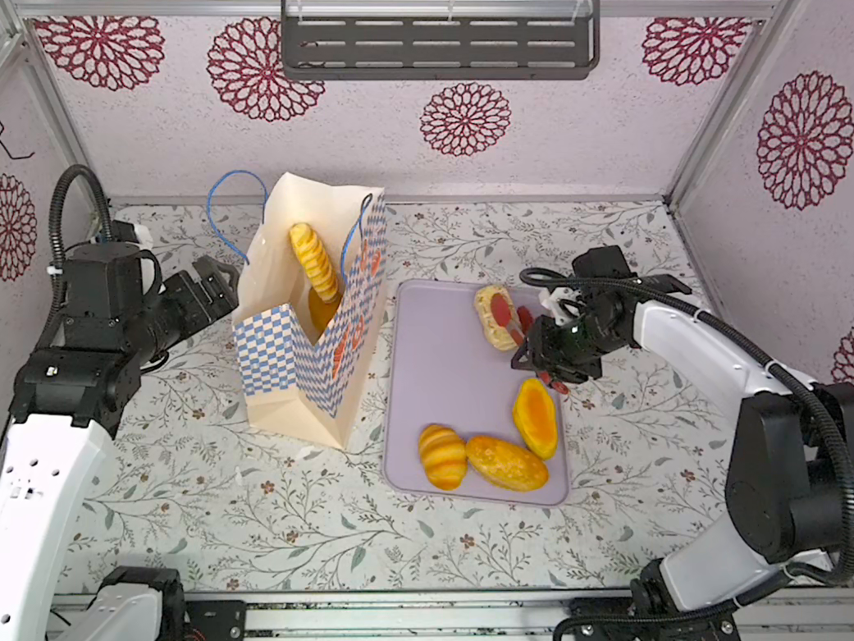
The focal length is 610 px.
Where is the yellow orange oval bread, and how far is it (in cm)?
(534, 409), 91.3 cm
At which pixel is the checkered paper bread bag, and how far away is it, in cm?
(308, 329), 73.2 cm
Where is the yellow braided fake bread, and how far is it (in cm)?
(312, 256), 94.3 cm
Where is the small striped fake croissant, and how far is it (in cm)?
(445, 455), 86.8 cm
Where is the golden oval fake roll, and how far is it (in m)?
(497, 462), 0.845 m
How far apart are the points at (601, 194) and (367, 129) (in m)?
0.517
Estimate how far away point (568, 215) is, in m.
1.222
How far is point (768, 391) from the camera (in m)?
0.491
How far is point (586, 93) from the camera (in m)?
1.103
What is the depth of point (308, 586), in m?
0.794
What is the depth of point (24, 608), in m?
0.399
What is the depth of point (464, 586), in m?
0.797
